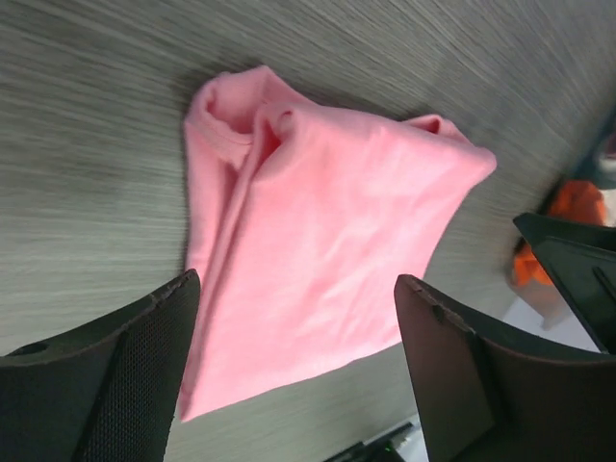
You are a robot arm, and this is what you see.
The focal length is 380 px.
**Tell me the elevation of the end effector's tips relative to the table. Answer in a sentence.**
The tips are 7.0 cm up.

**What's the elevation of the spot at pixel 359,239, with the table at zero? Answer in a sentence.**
It's 2.7 cm up.

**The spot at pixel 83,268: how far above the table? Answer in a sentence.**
It's 0.0 cm up.

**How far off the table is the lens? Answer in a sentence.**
The camera is at 15.8 cm.

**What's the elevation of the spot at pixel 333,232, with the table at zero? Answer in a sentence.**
Its height is 2.7 cm.

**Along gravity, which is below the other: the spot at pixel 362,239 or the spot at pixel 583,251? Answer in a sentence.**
It's the spot at pixel 362,239.

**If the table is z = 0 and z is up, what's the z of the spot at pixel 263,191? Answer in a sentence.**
It's 2.6 cm up.

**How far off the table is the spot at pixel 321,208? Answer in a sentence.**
It's 2.8 cm up.

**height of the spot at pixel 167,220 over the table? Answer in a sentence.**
Its height is 0.0 cm.

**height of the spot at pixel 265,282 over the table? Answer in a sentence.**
Its height is 2.4 cm.

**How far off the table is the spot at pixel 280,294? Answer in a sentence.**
It's 2.4 cm up.

